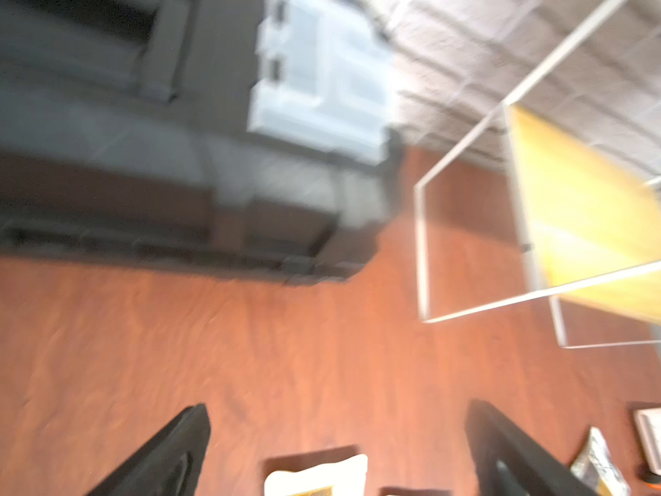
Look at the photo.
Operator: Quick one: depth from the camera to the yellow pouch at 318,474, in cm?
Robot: 25.3
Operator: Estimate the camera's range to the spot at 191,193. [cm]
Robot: 14.4
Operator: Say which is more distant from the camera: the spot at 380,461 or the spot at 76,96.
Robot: spot at 380,461
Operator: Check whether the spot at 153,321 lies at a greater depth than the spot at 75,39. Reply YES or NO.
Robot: YES
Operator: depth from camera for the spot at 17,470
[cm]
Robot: 20.0
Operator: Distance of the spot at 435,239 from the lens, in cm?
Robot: 41.0
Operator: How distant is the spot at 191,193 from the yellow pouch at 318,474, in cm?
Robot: 25.4
